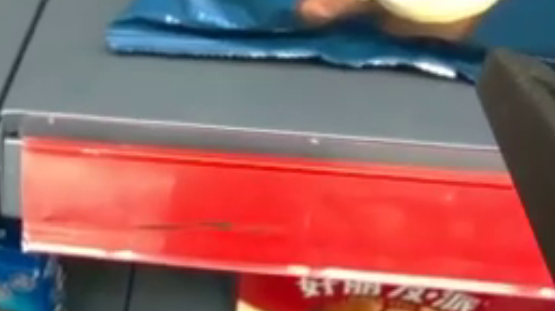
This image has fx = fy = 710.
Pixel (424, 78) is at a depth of 27.0 centimeters.
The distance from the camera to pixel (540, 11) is 24.6 centimeters.
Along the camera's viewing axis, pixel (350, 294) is 62.7 centimeters out.
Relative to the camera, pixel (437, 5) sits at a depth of 24.0 centimeters.
